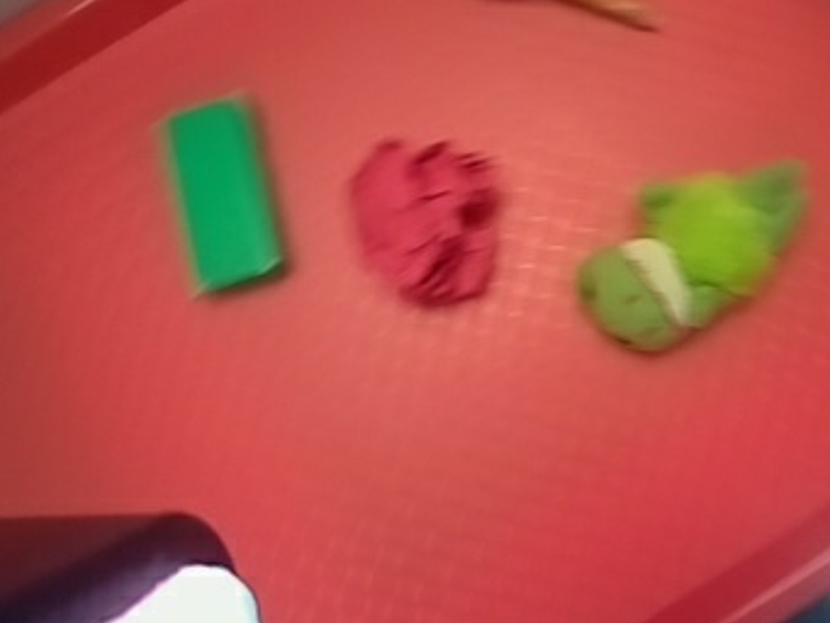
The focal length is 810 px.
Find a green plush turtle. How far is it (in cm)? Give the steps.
Pixel: (716, 229)
Edges: (618, 340), (757, 170)
Size in the image = √((757 - 618)² + (340 - 170)²) = 220 px
Real size ≈ 6.7 cm
Distance = focal length · real size / size in the image = 810 · 6.7 / 220 = 24.7 cm
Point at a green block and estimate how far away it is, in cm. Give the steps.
Pixel: (212, 142)
Edges: (204, 106), (242, 282)
Size in the image = √((242 - 204)² + (282 - 106)²) = 180 px
Real size ≈ 6.0 cm
Distance = focal length · real size / size in the image = 810 · 6.0 / 180 = 27.0 cm
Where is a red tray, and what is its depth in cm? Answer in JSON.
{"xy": [500, 522], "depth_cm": 25.9}
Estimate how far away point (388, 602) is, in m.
0.256
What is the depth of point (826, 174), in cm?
27.1
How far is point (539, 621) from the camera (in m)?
0.256
